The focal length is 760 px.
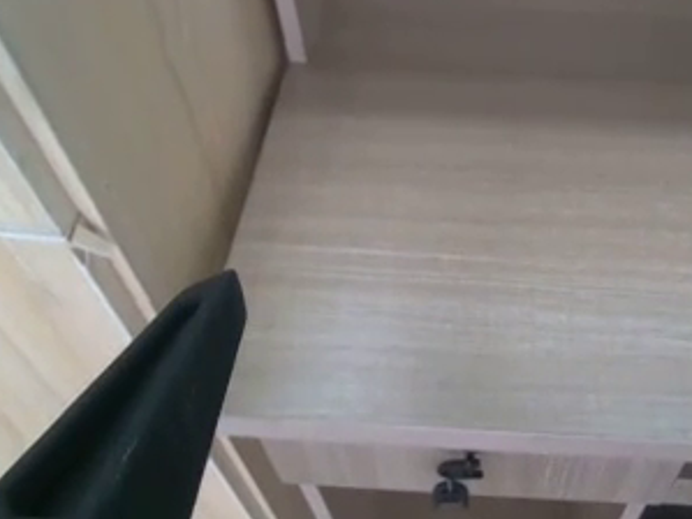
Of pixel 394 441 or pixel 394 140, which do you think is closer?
pixel 394 441

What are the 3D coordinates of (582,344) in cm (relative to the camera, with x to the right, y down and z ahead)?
(12.9, 4.7, 40.7)

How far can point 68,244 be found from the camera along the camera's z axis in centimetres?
36.8

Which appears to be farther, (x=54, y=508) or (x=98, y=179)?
(x=98, y=179)

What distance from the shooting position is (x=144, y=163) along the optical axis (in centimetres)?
41.0

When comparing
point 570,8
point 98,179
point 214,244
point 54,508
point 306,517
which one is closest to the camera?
point 54,508

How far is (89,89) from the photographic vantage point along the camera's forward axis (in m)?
0.358

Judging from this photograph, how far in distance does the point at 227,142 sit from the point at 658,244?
0.900 ft

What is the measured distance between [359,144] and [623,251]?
7.34 inches

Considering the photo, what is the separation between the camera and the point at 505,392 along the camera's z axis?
1.291 feet

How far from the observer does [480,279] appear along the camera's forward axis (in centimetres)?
44.1

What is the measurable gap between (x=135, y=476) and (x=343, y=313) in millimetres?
345

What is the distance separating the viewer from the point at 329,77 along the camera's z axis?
1.860 ft

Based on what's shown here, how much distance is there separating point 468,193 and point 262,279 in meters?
0.138

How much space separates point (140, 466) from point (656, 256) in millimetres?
405

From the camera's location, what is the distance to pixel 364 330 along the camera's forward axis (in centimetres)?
42.8

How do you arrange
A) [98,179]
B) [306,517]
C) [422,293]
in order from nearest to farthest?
[98,179]
[422,293]
[306,517]

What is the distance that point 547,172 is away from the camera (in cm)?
49.1

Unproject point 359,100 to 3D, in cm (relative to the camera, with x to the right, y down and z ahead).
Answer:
(1.1, -10.8, 54.8)

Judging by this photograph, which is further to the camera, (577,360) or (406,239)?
(406,239)

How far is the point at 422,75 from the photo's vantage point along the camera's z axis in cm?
56.2

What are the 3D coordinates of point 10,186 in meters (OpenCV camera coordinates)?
(-0.135, -0.028, 0.341)

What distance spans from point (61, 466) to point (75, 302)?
330 millimetres
